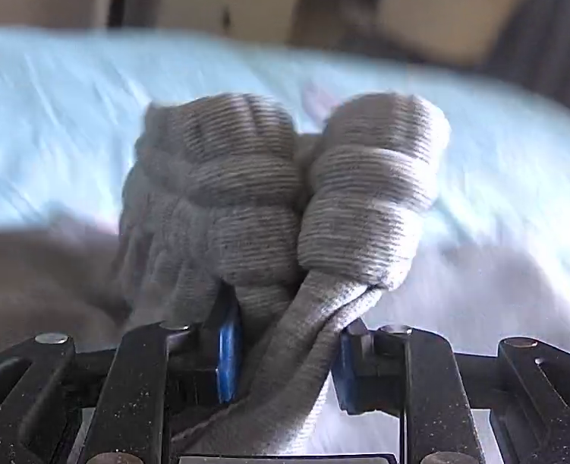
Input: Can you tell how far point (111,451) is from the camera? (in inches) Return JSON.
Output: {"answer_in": 3}
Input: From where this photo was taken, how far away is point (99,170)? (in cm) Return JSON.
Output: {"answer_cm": 40}
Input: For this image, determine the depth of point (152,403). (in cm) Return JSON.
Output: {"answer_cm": 8}
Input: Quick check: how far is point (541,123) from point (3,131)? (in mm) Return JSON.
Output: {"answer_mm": 665}
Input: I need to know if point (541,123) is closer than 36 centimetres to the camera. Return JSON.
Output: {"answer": false}
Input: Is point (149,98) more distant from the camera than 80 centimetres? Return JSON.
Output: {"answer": false}
